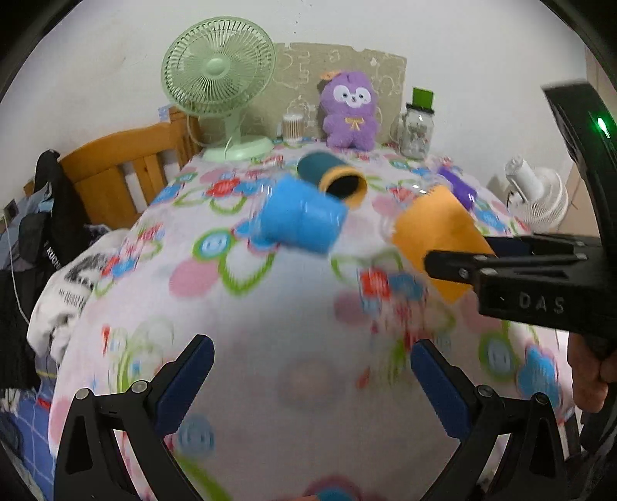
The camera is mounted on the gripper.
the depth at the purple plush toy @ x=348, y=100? approx. 452 mm
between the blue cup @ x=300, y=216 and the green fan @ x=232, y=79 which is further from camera the green fan
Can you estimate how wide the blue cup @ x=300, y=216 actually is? approx. 75 mm
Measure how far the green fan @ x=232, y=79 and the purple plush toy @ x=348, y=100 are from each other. approx. 277 mm
